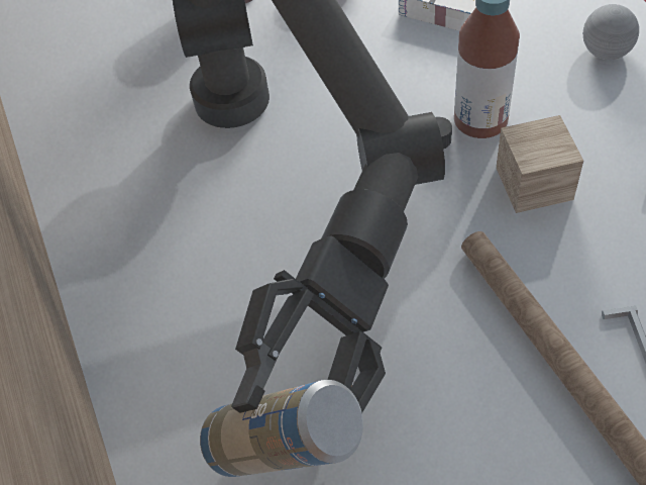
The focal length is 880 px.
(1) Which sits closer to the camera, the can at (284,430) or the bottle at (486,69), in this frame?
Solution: The can.
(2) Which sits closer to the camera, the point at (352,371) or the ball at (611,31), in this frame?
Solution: The point at (352,371).
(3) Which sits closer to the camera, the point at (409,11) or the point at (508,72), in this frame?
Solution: The point at (508,72).
